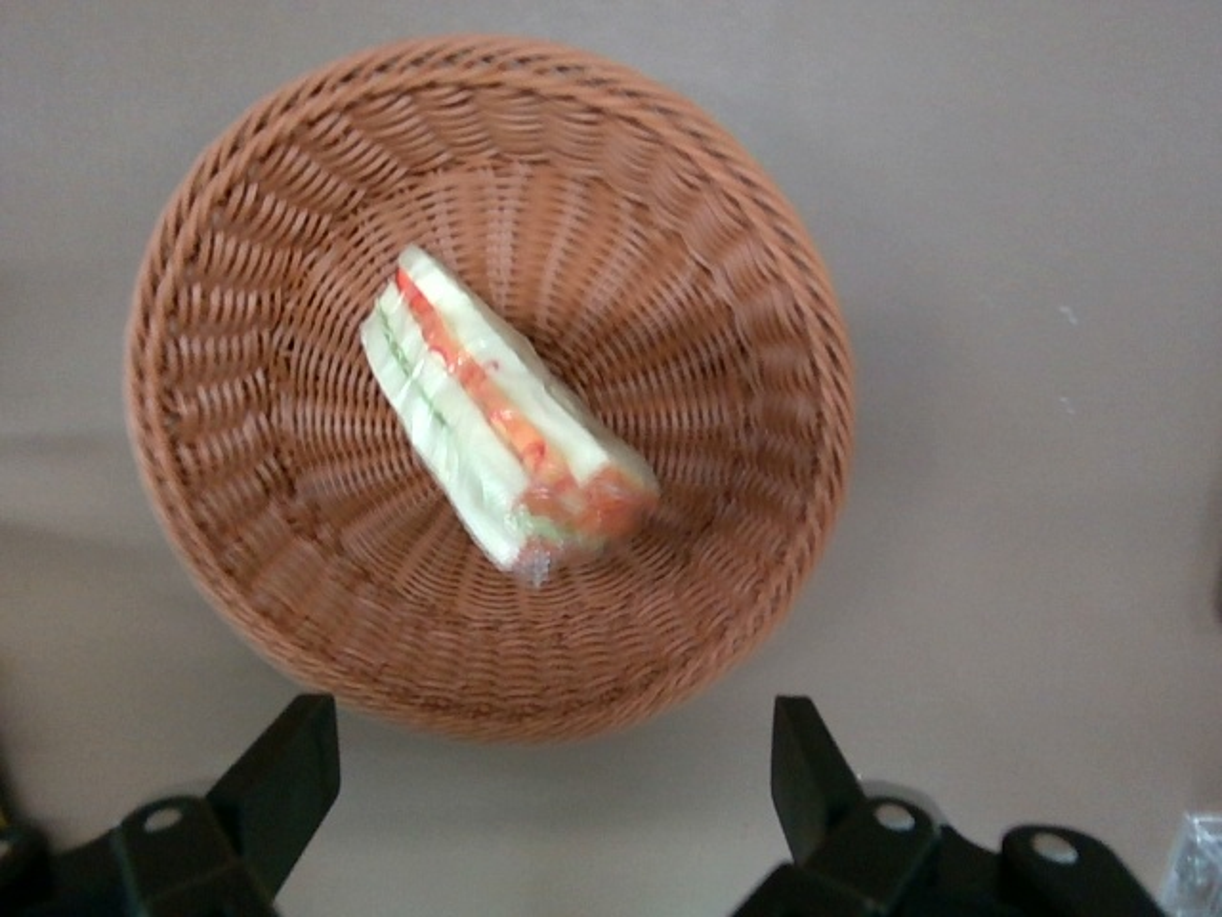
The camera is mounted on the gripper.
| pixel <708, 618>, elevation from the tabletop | 4 centimeters |
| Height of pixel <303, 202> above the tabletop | 3 centimeters |
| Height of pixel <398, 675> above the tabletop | 5 centimeters |
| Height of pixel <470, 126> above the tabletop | 3 centimeters |
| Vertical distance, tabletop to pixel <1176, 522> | 0 centimeters |
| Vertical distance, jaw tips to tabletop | 20 centimeters |
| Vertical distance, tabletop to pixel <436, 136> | 3 centimeters |
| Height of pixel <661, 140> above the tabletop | 5 centimeters |
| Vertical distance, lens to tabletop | 34 centimeters |
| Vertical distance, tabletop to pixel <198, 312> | 4 centimeters |
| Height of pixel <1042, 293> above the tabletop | 0 centimeters |
